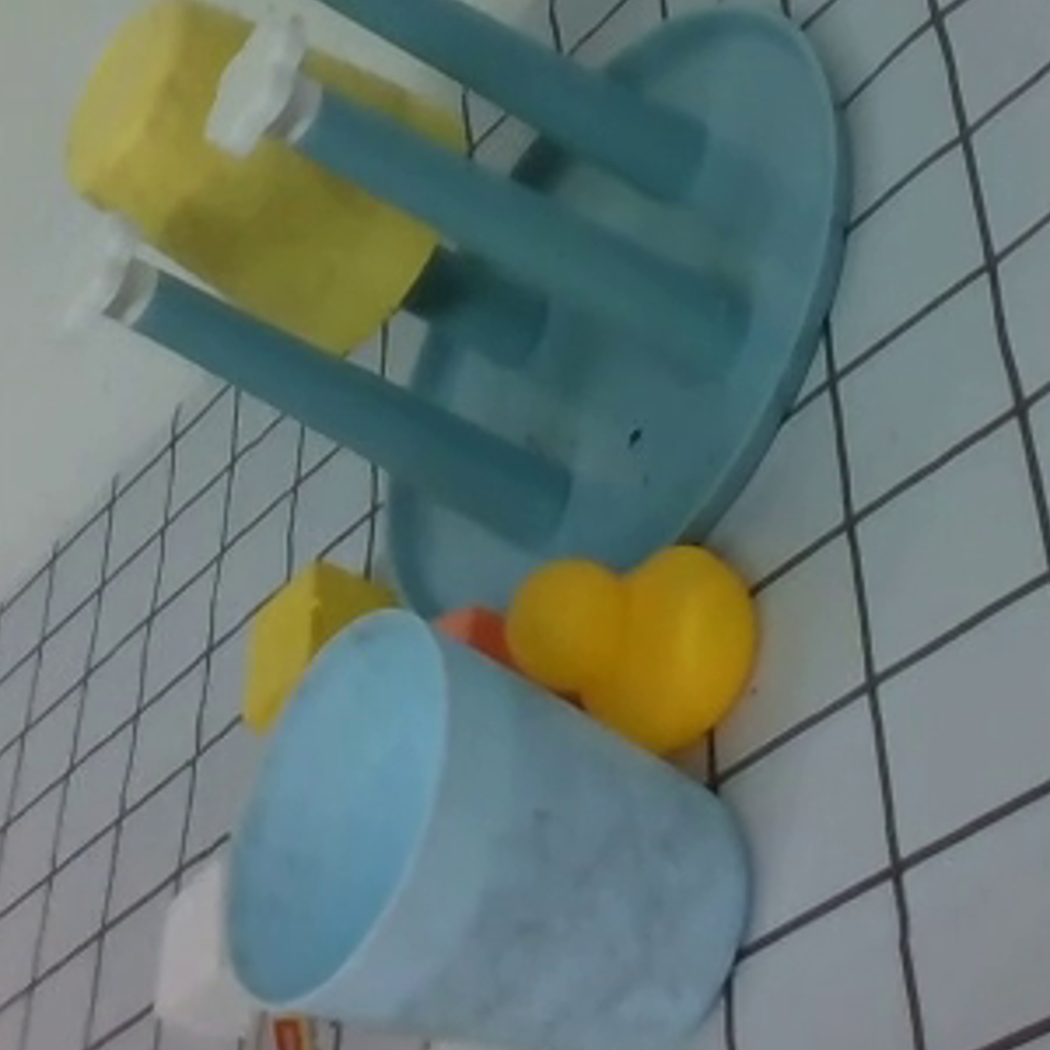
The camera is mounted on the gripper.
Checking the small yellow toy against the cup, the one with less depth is the cup.
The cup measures 6 centimetres across.
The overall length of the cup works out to 9 centimetres.
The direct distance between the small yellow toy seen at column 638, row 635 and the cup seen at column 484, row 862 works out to 8 centimetres.
